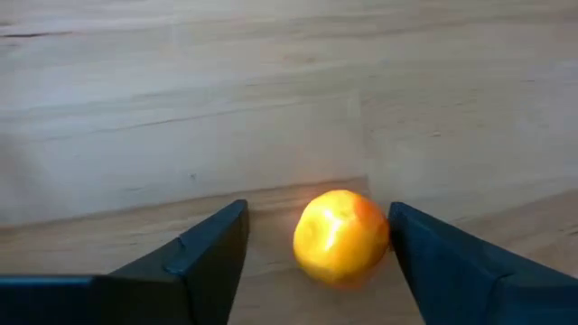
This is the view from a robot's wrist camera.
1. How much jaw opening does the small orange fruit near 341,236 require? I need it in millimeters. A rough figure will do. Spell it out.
Twenty-eight millimetres.
